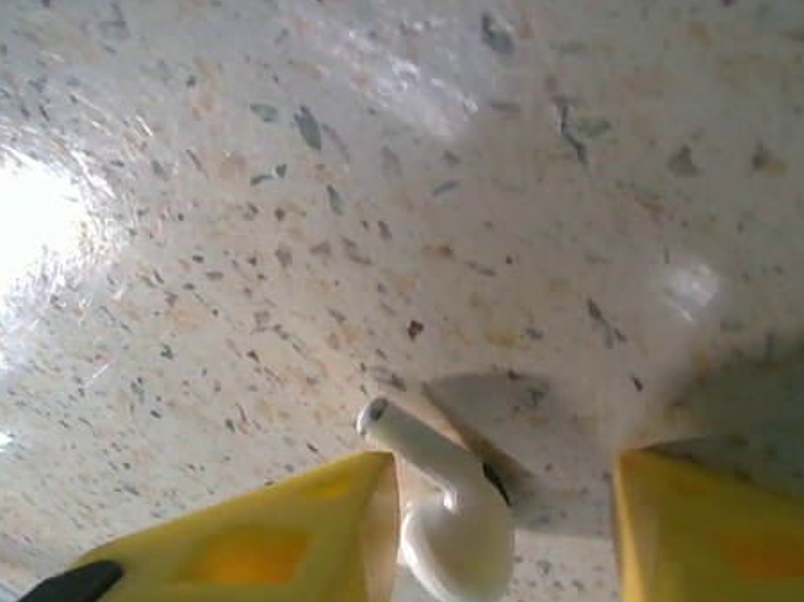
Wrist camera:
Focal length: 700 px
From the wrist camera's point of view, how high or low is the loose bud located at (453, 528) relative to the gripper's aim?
down by 0.7 centimetres
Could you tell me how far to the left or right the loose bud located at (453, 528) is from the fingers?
left by 0.7 centimetres
